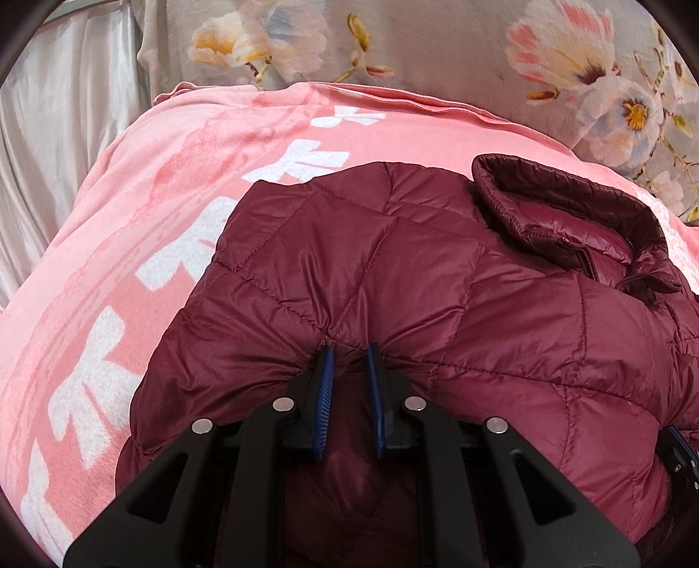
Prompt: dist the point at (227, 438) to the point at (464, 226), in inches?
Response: 7.0

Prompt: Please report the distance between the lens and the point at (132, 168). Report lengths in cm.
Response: 25.6

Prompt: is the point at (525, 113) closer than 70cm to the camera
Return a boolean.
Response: true

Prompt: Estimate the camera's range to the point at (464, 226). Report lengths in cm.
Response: 16.9

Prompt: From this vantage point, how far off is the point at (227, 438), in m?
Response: 0.064

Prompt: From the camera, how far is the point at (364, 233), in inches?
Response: 6.1

